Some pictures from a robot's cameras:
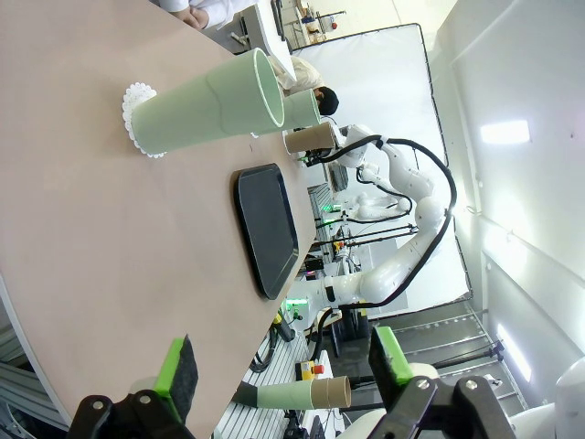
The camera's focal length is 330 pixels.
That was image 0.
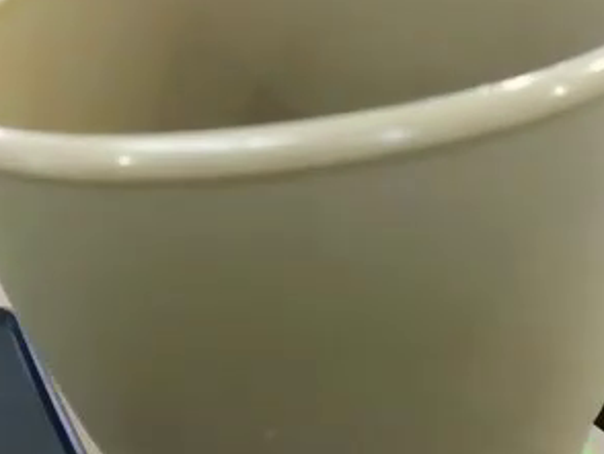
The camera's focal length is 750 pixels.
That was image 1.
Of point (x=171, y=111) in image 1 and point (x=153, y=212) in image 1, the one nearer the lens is point (x=153, y=212) in image 1.
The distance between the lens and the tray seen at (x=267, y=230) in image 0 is 0.76m.
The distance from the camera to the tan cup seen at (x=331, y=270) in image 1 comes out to 0.05m.
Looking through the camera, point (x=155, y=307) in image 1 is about 0.05m away.
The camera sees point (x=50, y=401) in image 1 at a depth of 0.57m.
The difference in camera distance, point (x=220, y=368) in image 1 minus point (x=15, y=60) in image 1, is -0.03m.
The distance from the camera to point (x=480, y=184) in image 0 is 3.66m.
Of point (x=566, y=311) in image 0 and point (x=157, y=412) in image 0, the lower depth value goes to point (x=157, y=412) in image 0.
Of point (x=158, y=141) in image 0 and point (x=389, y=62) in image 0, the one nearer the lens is point (x=158, y=141) in image 0.
